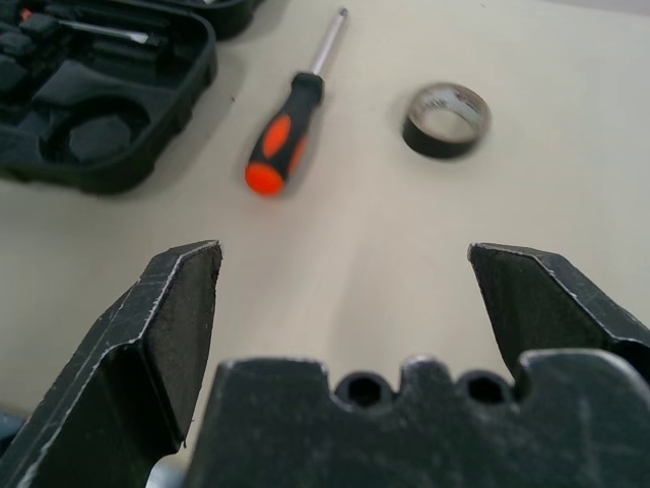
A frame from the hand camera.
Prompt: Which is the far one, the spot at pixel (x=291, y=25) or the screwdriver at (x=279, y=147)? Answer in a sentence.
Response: Of the spot at pixel (x=291, y=25) and the screwdriver at (x=279, y=147), the one farther from the camera is the spot at pixel (x=291, y=25).

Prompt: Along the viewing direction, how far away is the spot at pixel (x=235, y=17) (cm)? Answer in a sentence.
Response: The distance between the lens and the spot at pixel (x=235, y=17) is 28.3 centimeters.

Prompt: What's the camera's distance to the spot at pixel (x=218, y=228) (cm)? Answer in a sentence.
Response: From where the picture was taken, the spot at pixel (x=218, y=228) is about 21.9 centimeters away.

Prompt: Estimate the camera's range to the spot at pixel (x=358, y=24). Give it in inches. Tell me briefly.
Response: The spot at pixel (x=358, y=24) sits 12.4 inches from the camera.

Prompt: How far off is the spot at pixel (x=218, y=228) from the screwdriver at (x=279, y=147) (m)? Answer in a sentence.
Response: The straight-line distance between the screwdriver at (x=279, y=147) and the spot at pixel (x=218, y=228) is 0.054 meters.

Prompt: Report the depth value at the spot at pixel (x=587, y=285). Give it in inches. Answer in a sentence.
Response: The camera is separated from the spot at pixel (x=587, y=285) by 2.7 inches.

